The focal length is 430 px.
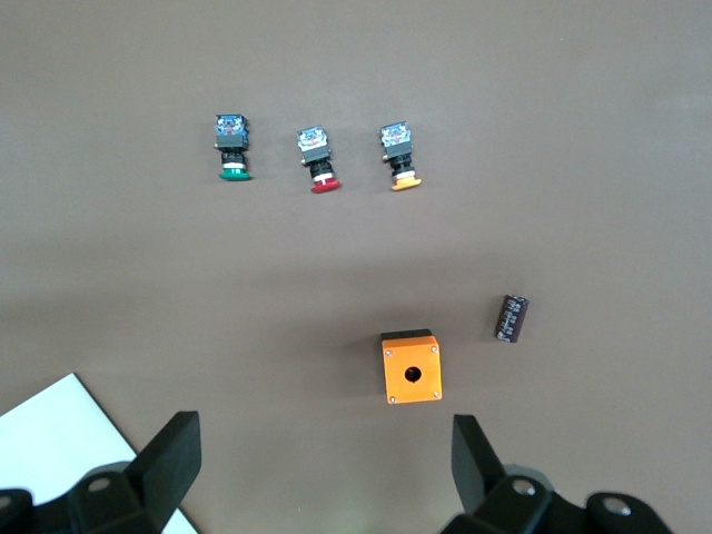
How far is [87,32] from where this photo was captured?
1.767 ft

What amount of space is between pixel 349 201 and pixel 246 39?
0.796ft

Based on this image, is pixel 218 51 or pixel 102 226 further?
pixel 102 226

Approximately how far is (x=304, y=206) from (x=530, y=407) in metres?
0.443

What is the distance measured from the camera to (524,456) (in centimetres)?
65.4

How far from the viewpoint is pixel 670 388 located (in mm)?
634

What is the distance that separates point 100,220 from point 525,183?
579mm

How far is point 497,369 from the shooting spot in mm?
627

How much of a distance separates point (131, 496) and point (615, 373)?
2.254ft

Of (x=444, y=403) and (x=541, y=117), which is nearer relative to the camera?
(x=541, y=117)

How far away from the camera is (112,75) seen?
548 millimetres

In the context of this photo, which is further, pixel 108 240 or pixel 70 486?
pixel 108 240

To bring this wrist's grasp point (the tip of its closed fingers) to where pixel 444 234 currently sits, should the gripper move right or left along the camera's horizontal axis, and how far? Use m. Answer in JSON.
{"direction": "right", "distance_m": 0.128}

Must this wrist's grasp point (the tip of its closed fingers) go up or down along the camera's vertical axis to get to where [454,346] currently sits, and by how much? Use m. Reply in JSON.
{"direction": "down", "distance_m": 0.052}

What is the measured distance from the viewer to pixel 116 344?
0.615 meters

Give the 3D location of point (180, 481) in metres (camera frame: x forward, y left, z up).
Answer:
(0.134, 0.056, -0.067)

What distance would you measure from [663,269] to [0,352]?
954 mm

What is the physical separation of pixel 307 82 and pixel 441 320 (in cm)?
36.8

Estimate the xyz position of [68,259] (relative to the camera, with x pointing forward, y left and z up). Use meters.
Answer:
(0.592, 0.403, 0.012)

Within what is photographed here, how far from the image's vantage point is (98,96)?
21.77 inches

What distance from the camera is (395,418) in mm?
641

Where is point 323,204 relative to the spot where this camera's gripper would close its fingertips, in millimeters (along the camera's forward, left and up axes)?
(418, 37, 147)

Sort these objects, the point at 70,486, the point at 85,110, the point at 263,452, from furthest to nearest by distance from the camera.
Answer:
the point at 263,452 → the point at 85,110 → the point at 70,486

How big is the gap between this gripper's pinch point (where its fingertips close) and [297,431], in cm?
52.0

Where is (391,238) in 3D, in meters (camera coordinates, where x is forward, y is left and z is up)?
(0.590, -0.044, 0.041)

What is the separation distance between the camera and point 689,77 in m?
0.553

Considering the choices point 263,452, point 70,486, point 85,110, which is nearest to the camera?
point 70,486
